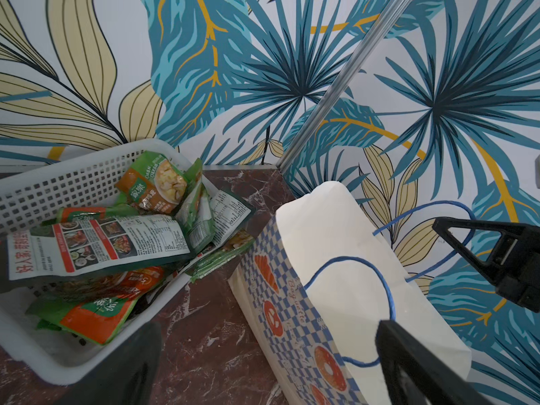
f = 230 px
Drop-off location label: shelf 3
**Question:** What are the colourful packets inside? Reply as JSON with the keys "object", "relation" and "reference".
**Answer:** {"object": "colourful packets", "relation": "in", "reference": "white perforated basket"}

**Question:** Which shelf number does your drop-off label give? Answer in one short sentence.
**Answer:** The drop-off label gives shelf 3.

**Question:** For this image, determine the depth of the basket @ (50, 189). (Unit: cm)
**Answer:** 35.4 cm

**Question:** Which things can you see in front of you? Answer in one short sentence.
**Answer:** I see a white basket, several food packets, a paper bag with blue handles, a reddish-brown marbled surface, a leaf-patterned backdrop and black gripper parts.

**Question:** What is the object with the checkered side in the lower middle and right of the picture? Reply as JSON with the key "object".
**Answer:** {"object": "paper bag with blue handles"}

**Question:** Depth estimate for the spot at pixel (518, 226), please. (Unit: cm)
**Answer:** 23.3 cm

